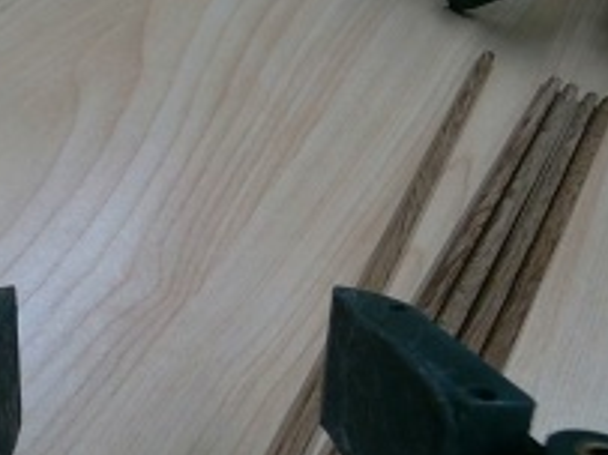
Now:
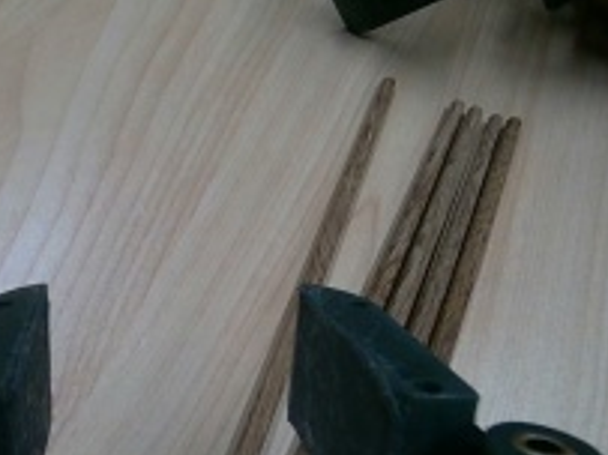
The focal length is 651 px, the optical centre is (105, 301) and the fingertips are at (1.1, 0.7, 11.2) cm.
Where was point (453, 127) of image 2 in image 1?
[549, 100]
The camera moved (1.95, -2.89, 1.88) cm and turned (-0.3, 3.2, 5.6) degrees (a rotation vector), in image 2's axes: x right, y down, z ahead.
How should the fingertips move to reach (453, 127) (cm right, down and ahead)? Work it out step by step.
Match in image 1: (549, 100)
Lens distortion: small
Corrected for the turn = (549, 100) rotated by (0.3, -3.2, -5.6) degrees = (478, 64)
Disparity in y = 64 - 127 = -63 px
Pixels from centre = 64 - 301 = -237 px
Depth = (focal length * move down - pixels from centre * move ahead) / disparity = (651 * (-2.89) - (-237) * 1.88) / (-63) = (-1881.39 - (-445.56)) / (-63) = -1435.83 / (-63) = 22.8 cm
Right of the camera ~ 12.4 cm
Down from the camera ~ -6.1 cm
From the fingertips = (right, down, depth) - fingertips = (12.4, -6.1, 22.8) - (1.1, 0.7, 11.2) = (11.3, -6.8, 11.6) cm
Would the fingertips close on that exact spot? no
